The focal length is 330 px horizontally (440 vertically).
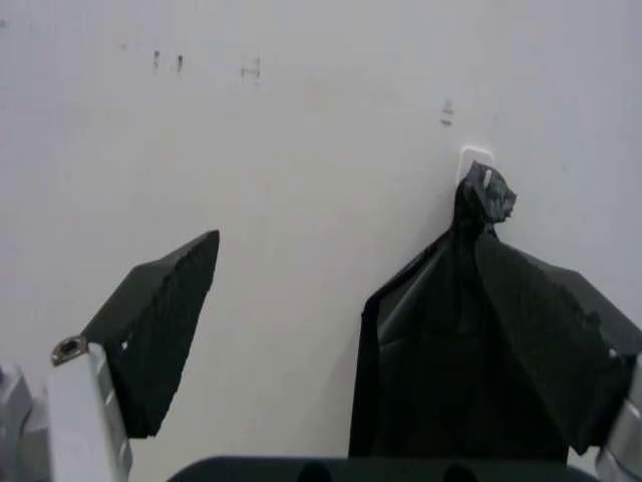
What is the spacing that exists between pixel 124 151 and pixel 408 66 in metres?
0.403

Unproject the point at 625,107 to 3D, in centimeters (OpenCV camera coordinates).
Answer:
(46.3, -15.6, 49.4)

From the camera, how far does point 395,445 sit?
17.77 inches

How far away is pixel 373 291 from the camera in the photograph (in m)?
0.479

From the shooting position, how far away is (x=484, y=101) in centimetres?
47.6

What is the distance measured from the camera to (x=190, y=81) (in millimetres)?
439

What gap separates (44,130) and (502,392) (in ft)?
2.218

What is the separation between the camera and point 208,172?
1.473ft

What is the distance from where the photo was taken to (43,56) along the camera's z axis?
42.1 centimetres

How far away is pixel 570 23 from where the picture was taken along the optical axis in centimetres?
47.8

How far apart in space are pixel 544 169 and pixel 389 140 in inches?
9.49

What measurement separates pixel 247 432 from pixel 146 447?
0.474ft

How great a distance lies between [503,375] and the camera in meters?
0.454

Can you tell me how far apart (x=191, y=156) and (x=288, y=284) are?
189mm

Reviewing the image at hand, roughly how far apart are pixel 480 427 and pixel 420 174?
28.5 centimetres

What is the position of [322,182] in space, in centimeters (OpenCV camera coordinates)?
(0.4, -6.6, 46.4)

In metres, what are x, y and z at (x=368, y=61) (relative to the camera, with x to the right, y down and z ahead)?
(0.068, -0.193, 0.458)

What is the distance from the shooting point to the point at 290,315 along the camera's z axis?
471 mm
